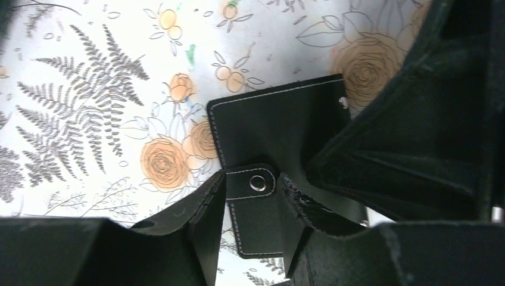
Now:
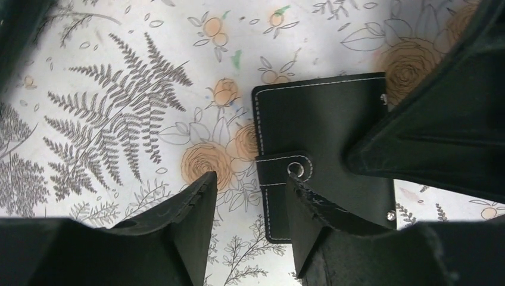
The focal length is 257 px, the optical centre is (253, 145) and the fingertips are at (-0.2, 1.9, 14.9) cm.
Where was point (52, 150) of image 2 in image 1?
[25, 138]
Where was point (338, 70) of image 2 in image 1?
[293, 67]
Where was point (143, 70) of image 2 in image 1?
[103, 62]
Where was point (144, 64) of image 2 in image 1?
[104, 56]
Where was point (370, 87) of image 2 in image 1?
[327, 90]
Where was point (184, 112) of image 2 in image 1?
[142, 107]
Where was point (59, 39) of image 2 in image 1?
[25, 29]
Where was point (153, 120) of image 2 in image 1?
[114, 114]
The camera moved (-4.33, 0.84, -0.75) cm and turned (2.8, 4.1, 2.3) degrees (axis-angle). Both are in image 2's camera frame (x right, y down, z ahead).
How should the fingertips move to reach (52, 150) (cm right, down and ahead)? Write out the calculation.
Match in image 1: (25, 138)
Lens distortion: small
Corrected for the turn = (25, 138) rotated by (-2.8, -4.1, -2.3) degrees = (-10, 161)
Disparity in x = -10 - 52 = -62 px
Pixels from centre = -10 - 253 = -263 px
Depth = (focal length × move right - pixels from centre × move ahead) / disparity = (257 × (-4.33) - (-263) × (-0.75)) / (-62) = (-1112.81 - 197.25) / (-62) = -1310.06 / (-62) = 21.1 cm
Right of the camera ≈ -16.8 cm
Down from the camera ≈ 0.4 cm
From the fingertips = (right, down, depth) - fingertips = (-16.8, 0.4, 21.1) - (-0.2, 1.9, 14.9) = (-16.6, -1.5, 6.2) cm
Between the fingers? no
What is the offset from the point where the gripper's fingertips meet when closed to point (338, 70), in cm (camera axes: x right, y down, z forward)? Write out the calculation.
Match in image 1: (293, 67)
Lens distortion: small
Corrected for the turn = (293, 67) rotated by (-2.8, -4.1, -2.3) degrees = (271, 80)
Disparity in x = 271 - 338 = -67 px
Pixels from centre = 271 - 253 = 18 px
Depth = (focal length × move right - pixels from centre × move ahead) / disparity = (257 × (-4.33) - 18 × (-0.75)) / (-67) = (-1112.81 - (-13.5)) / (-67) = -1099.31 / (-67) = 16.4 cm
Right of the camera = (x - centre x) × depth / focal length = (338 - 253) × 16.4 / 257 = 5.4 cm
Down from the camera = (y - centre y) × depth / focal length = (70 - 145) × 16.4 / 257 = -4.8 cm
From the fingertips = (right, down, depth) - fingertips = (5.4, -4.8, 16.4) - (-0.2, 1.9, 14.9) = (5.6, -6.7, 1.5) cm
Between the fingers? no
